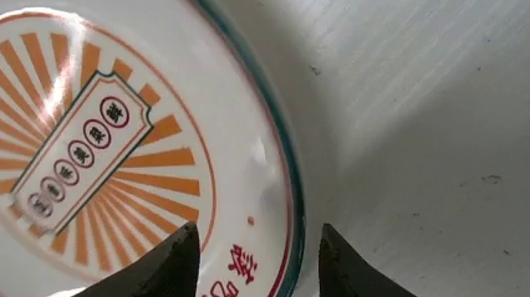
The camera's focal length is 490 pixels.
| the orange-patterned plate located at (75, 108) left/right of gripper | Left. |
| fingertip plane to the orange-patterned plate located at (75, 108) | 6 centimetres. |
